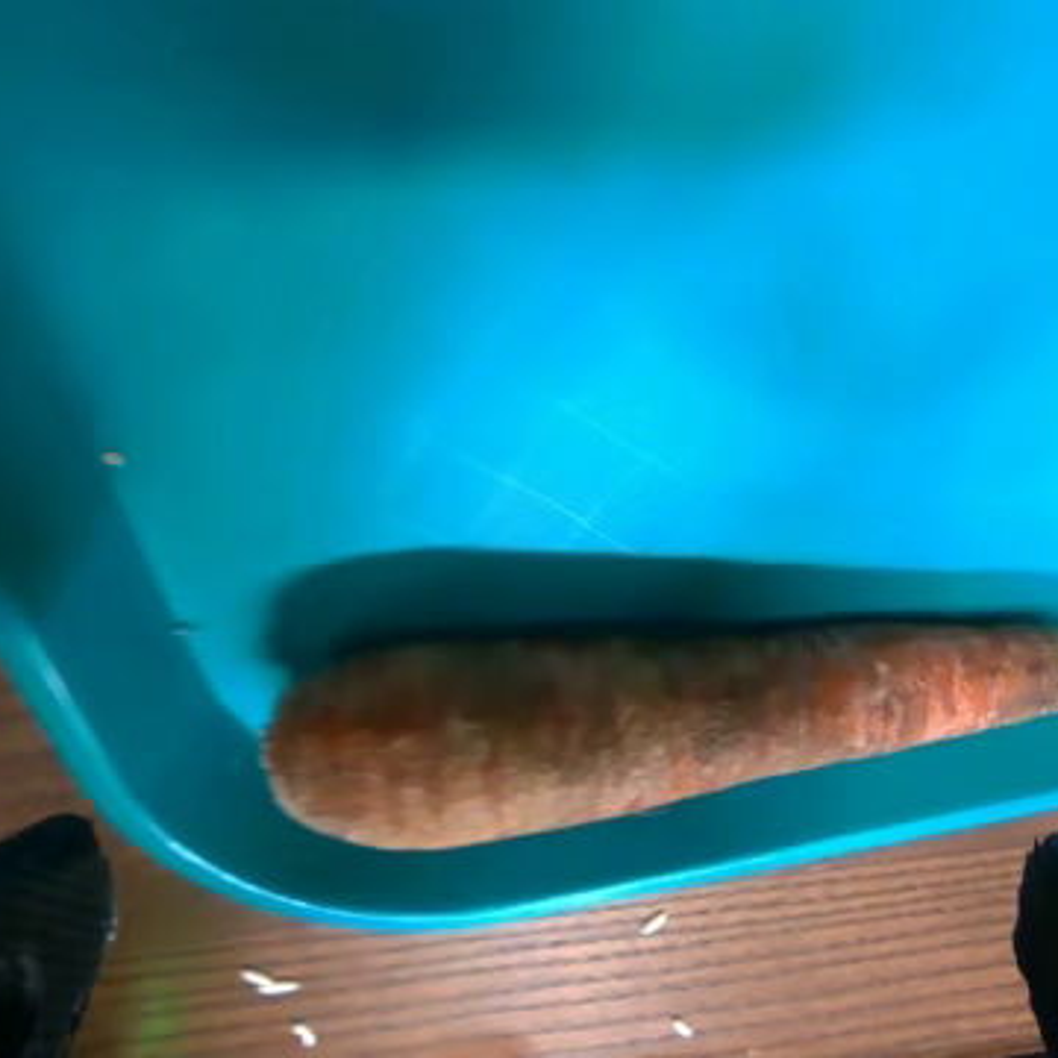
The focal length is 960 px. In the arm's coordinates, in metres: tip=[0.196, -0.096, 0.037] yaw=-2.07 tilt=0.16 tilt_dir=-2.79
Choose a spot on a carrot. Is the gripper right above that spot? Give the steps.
Carrot: at (686, 721)
Spot straight below the gripper: (530, 659)
Offset right in the image ≈ 0.020 m
Offset up in the image ≈ -0.008 m
Image right, in the arm's axes = (cos(yaw), sin(yaw)) = (cos(-2.07), sin(-2.07)) = (-0.479, -0.878)
Image up, in the arm's axes = (-sin(yaw), cos(yaw)) = (0.878, -0.479)
Move = offset right × image right + offset up × image up = 0.020 × (-0.479, -0.878) + (-0.008) × (0.878, -0.479) = (-0.017, -0.014) m
New position = tip + move = (0.196, -0.096) + (-0.017, -0.014) = (0.179, -0.110) m
Length of the move = √((-0.017)² + (-0.014)²) = 0.022 m
Lined up (within 0.02 m)? 0.022 ≥ 0.02, so no
